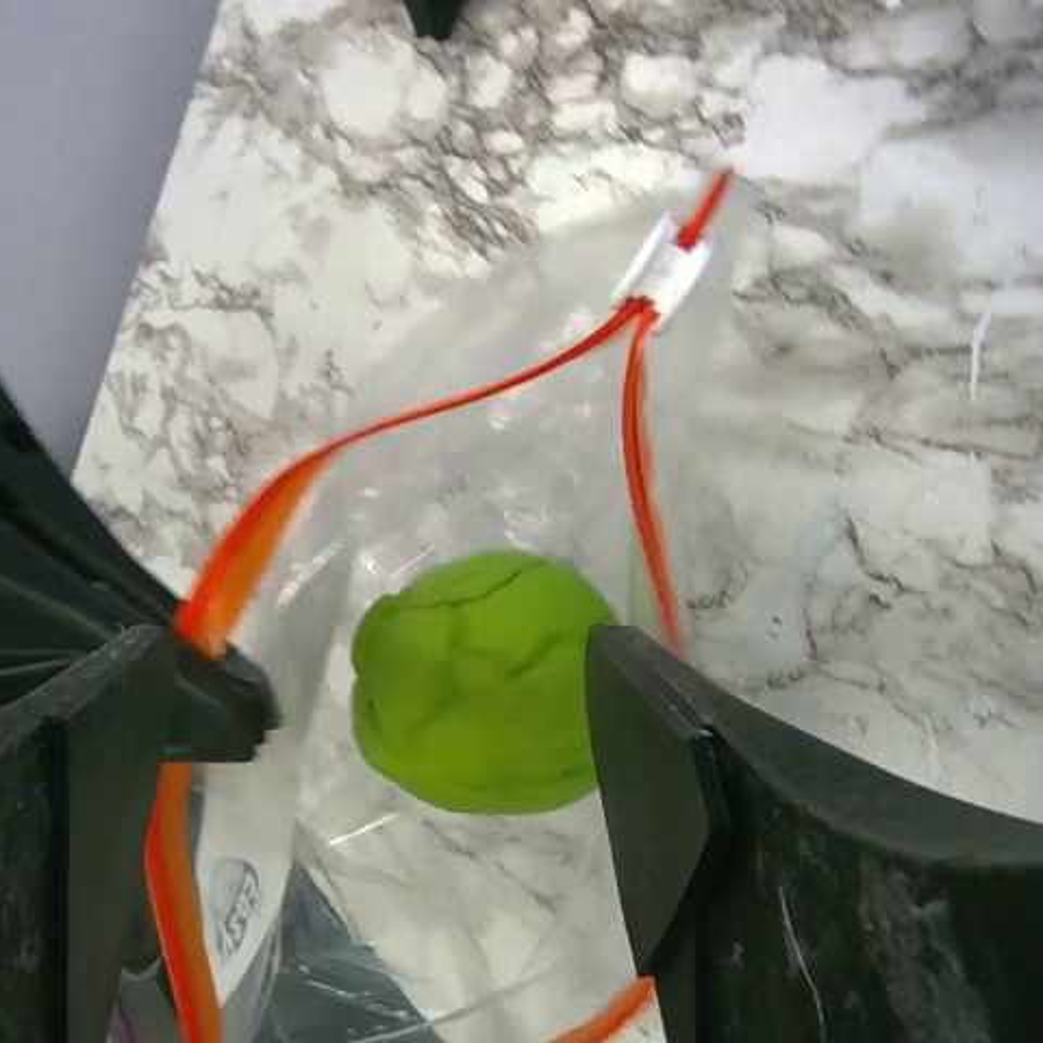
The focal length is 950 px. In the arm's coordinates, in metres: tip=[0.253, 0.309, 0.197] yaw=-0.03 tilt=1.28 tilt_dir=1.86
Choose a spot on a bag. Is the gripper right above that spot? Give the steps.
Bag: pixel (496, 531)
Where the gripper would land: (846, 701)
Gap right in the picture ≈ -0.129 m
Gap up in the picture ≈ 0.075 m
Picture right, in the arm's axes = (cos(yaw), sin(yaw)) = (cos(-0.03), sin(-0.03)) = (1.000, -0.030)
Picture up, in the arm's axes = (-sin(yaw), cos(yaw)) = (0.030, 1.000)
Move = gap right · picture right + gap up · picture up = -0.129 · (1.000, -0.030) + 0.075 · (0.030, 1.000) = (-0.127, 0.079) m
Target = tip + move = (0.253, 0.309) + (-0.127, 0.079) = (0.126, 0.388) m
Distance to move = √((-0.127)² + 0.079²) = 0.150 m
Lined up (within 0.02 m)? 0.150 ≥ 0.02, so no
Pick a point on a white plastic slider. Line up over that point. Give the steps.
White plastic slider: pixel (663, 272)
Where the gripper would land: (846, 701)
Gap right in the picture ≈ -0.043 m
Gap up in the picture ≈ 0.154 m
Picture right, in the arm's axes = (cos(yaw), sin(yaw)) = (cos(-0.03), sin(-0.03)) = (1.000, -0.030)
Picture up, in the arm's axes = (-sin(yaw), cos(yaw)) = (0.030, 1.000)
Move = gap right · picture right + gap up · picture up = -0.043 · (1.000, -0.030) + 0.154 · (0.030, 1.000) = (-0.038, 0.155) m
Target = tip + move = (0.253, 0.309) + (-0.038, 0.155) = (0.215, 0.464) m
Distance to move = √((-0.038)² + 0.155²) = 0.160 m
Lined up to begin with (within 0.02 m)? 0.160 ≥ 0.02, so no
